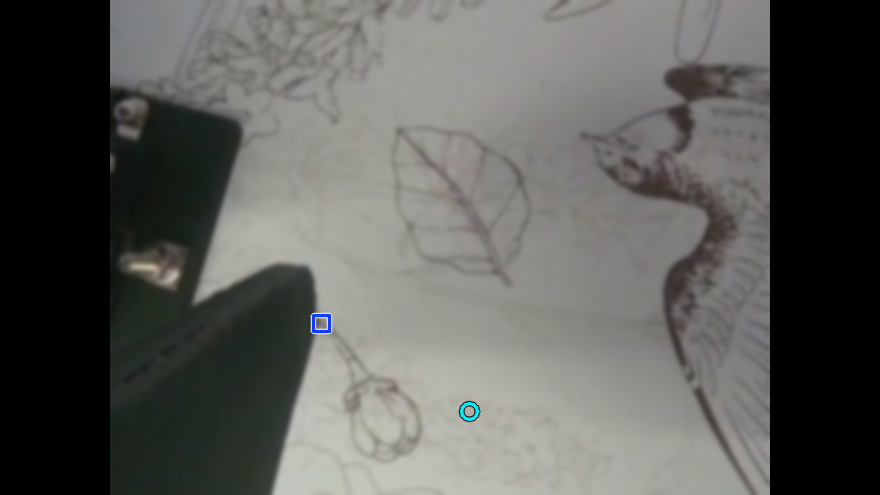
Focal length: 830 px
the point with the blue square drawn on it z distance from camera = 9.0 inches
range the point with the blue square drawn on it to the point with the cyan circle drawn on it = 1.8 inches
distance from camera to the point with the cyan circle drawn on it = 8.4 inches
